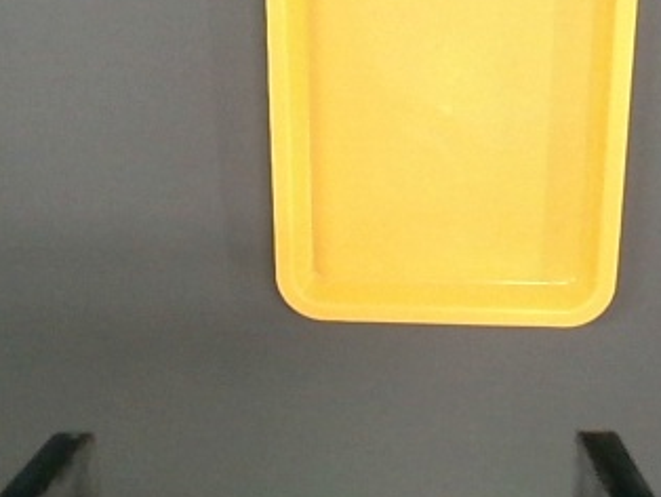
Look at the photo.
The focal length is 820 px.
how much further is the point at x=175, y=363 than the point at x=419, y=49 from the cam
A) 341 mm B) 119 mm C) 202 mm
B) 119 mm
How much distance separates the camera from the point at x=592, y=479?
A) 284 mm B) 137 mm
B) 137 mm
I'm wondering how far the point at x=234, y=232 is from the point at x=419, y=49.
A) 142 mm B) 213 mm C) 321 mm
B) 213 mm
